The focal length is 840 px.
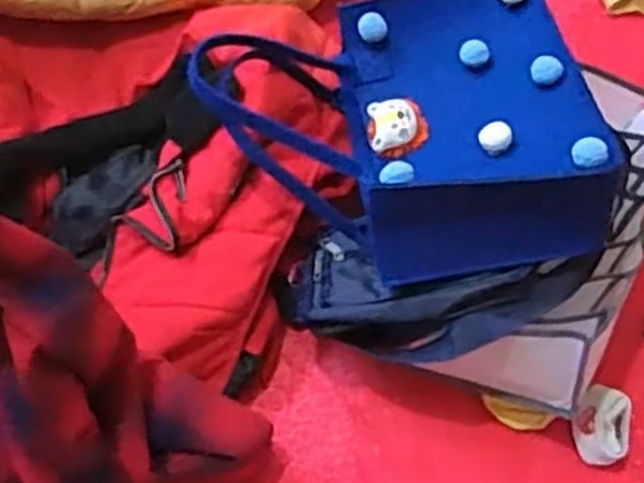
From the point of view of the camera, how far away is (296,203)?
81.2 cm

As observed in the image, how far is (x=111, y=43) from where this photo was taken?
0.959 meters

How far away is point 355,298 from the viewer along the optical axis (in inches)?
29.58

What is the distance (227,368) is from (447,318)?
224 millimetres

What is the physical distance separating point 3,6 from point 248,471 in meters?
0.541

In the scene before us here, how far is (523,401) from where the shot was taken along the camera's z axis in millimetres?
818

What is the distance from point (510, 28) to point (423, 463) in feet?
1.426

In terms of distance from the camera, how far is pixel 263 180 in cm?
81.5

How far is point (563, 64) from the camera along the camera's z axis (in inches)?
29.57

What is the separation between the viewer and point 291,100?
0.828 meters

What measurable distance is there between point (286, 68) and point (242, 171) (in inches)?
4.29

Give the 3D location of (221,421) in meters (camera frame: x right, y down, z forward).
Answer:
(-0.088, 0.160, 0.744)

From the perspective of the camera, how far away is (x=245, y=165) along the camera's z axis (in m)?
0.814

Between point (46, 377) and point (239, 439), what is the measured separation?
7.55 inches

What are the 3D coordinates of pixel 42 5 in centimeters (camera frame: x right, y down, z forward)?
(-29.5, -24.9, 89.1)

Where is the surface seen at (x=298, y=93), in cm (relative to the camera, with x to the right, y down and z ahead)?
(-2.3, -14.5, 82.7)

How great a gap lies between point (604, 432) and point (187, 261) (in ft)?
1.445

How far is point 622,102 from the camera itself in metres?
0.933
